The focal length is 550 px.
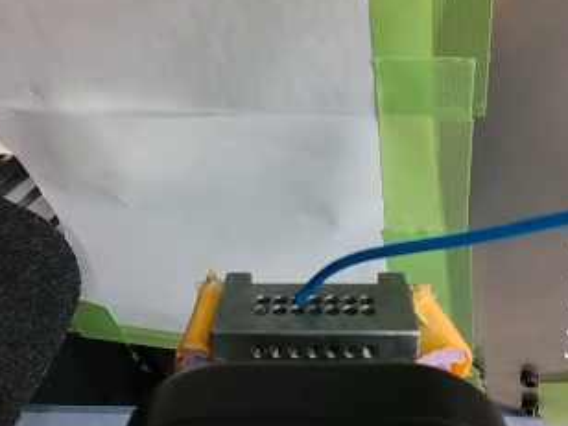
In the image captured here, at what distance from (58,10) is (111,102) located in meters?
0.05

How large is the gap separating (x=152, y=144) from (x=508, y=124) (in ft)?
0.62

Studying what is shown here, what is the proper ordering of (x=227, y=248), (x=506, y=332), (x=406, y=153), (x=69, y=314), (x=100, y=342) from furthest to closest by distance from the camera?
(x=100, y=342) → (x=69, y=314) → (x=227, y=248) → (x=506, y=332) → (x=406, y=153)

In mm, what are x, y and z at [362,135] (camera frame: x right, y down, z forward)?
(35, -35, 249)

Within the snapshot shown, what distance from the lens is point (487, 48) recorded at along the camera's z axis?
0.20m

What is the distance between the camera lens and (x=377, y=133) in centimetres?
24.6

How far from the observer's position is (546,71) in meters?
0.20

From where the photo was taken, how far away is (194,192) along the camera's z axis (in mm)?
326

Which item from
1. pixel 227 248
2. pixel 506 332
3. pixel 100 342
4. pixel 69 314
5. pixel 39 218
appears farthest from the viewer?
pixel 100 342

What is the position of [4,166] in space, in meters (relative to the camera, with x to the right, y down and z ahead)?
(-0.220, -0.036, 0.450)

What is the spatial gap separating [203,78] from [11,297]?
0.719ft

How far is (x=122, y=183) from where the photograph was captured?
35.4 cm

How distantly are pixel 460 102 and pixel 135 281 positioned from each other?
0.918 feet

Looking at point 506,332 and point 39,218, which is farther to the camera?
point 39,218

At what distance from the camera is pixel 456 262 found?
28.1 centimetres

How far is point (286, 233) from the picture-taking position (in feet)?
1.03

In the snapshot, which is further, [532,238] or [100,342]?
[100,342]

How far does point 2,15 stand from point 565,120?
0.912ft

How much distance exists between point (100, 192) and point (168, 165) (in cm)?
7.7

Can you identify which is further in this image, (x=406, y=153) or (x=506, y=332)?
(x=506, y=332)

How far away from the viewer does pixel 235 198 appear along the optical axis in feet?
1.03

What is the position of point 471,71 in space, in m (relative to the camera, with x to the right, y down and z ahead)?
(0.072, -0.054, 0.212)

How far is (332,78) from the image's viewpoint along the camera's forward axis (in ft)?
0.78
